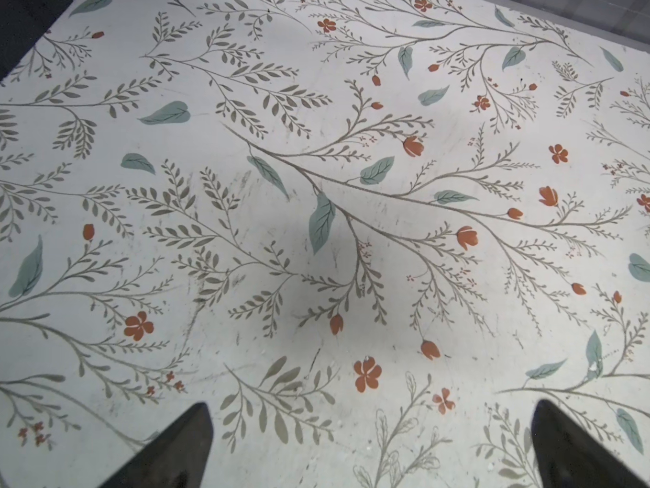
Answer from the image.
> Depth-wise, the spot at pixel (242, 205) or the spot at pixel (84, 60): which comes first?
Pretty sure it's the spot at pixel (242, 205).
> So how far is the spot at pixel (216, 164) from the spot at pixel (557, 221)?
Close to 9.4 inches.
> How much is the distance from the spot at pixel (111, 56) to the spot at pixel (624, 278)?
Best guess: 15.4 inches.
